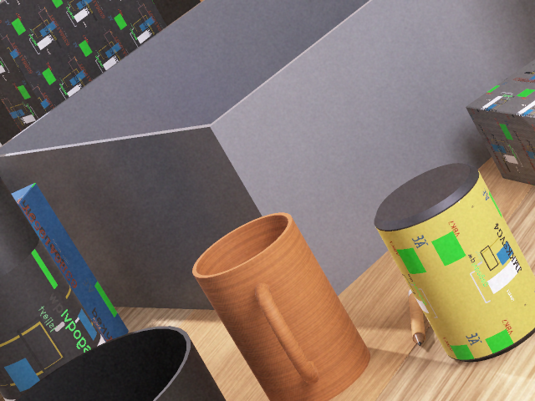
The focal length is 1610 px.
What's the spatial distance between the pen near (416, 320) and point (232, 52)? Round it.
around 25 inches
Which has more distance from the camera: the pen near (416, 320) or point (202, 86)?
point (202, 86)
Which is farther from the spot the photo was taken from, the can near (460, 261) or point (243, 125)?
point (243, 125)
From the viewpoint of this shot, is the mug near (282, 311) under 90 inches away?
yes
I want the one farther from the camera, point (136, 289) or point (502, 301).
point (136, 289)
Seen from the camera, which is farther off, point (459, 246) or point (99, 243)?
point (99, 243)
